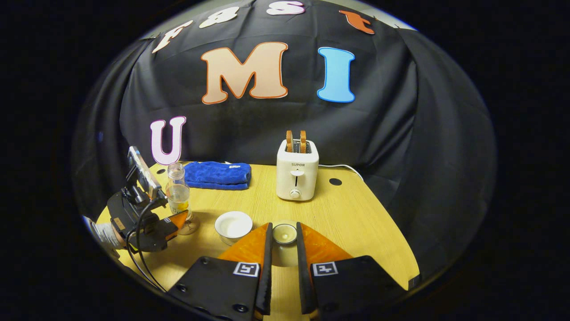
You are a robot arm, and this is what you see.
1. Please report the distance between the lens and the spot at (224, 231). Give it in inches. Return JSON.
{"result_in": 10.5}
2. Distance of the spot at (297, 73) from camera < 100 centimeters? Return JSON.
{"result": true}
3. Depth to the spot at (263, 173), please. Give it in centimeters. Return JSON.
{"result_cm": 62.9}
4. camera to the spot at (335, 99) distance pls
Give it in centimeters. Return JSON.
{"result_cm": 51.0}
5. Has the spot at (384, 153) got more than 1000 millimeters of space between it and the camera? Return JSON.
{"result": false}
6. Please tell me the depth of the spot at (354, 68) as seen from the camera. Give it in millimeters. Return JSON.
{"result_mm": 427}
